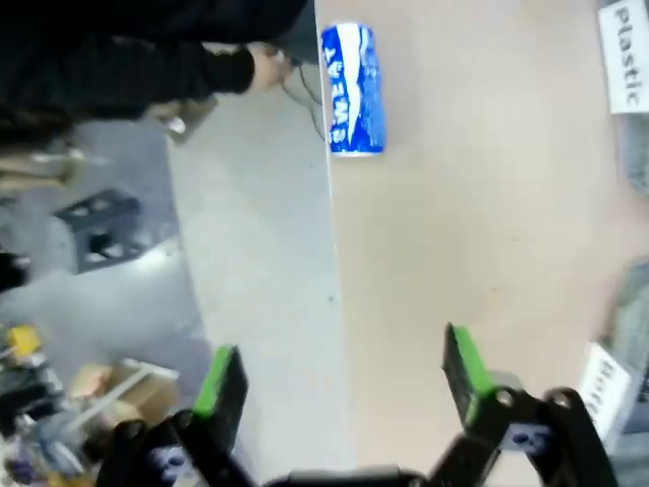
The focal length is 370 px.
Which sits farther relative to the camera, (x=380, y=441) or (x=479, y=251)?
(x=380, y=441)

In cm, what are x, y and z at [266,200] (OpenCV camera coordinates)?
(-23.2, -19.4, 143.1)

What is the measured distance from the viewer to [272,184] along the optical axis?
1.402 meters

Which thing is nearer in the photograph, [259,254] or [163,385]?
[259,254]

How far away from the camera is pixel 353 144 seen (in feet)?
1.043

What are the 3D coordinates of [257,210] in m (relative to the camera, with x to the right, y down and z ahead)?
(-0.272, -0.156, 1.455)

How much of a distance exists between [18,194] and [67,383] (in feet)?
5.399

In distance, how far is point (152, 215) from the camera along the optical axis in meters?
1.684

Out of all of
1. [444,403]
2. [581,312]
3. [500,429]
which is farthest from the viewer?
[444,403]

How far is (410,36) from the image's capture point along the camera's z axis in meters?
0.316

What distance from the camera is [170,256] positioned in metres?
1.705

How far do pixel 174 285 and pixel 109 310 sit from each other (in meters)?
0.706

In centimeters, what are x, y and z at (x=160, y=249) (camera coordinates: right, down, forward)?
(-82.2, -0.2, 172.0)

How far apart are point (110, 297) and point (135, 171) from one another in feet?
2.797

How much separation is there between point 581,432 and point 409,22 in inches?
14.39

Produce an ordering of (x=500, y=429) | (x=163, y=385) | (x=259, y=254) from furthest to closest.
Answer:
(x=163, y=385), (x=259, y=254), (x=500, y=429)

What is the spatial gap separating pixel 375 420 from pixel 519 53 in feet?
1.522

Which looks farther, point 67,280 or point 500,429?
point 67,280

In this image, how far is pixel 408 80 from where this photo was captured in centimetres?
32.9

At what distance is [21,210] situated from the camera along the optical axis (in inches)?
86.93

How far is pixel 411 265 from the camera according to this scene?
378 mm

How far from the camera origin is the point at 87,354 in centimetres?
228.4

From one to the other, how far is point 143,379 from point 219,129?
5.048 feet
